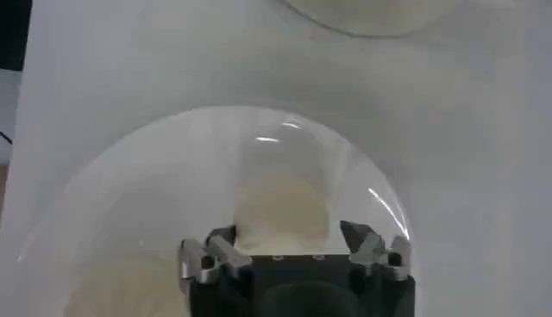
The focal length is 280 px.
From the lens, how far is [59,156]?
206 mm

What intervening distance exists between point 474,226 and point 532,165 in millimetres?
105

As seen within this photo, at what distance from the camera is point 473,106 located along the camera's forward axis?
0.977 feet

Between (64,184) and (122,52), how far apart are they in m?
0.110

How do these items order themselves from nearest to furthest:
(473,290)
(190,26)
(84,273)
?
(84,273), (190,26), (473,290)

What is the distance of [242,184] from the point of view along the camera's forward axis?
0.229 metres

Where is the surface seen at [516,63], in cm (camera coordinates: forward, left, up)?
(31.4, -27.0, 11.2)

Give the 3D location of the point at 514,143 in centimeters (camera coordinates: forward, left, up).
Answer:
(30.8, -26.3, 2.1)

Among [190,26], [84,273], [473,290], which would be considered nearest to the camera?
[84,273]

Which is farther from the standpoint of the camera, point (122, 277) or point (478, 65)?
point (478, 65)

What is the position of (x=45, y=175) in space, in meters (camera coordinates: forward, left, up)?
(0.203, 0.171, -0.009)

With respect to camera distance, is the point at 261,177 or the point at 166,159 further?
the point at 261,177

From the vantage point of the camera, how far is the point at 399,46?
0.279m

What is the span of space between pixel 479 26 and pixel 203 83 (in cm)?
30.4

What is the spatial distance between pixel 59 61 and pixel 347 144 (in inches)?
9.07

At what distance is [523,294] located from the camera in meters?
0.303

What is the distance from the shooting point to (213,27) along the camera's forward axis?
0.236 metres

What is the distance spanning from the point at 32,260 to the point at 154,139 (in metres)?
0.109

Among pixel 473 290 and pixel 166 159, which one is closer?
pixel 166 159

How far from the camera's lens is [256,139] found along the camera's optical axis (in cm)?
22.3

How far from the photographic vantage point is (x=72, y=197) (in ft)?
0.613

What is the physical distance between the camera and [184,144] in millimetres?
209

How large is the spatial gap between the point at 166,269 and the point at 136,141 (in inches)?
3.91
